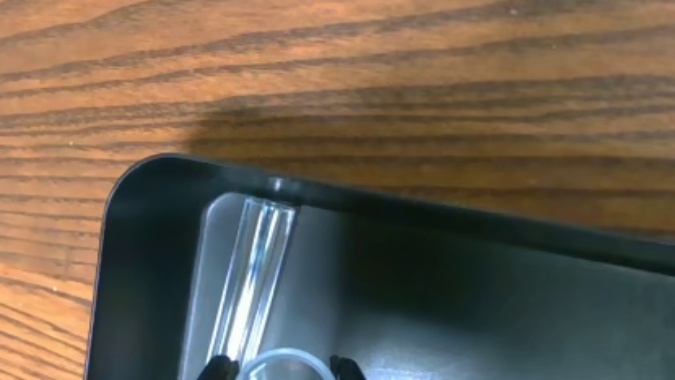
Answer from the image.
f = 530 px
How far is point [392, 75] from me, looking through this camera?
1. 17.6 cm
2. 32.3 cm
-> 1
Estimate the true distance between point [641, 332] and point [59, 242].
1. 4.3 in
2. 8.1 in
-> 2
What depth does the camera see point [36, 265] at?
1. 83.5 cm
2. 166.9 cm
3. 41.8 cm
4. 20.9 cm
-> 4
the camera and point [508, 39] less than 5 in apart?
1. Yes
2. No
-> 2
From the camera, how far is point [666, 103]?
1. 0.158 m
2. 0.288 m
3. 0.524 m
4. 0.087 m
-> 1
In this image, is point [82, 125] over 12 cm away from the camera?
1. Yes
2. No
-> 1
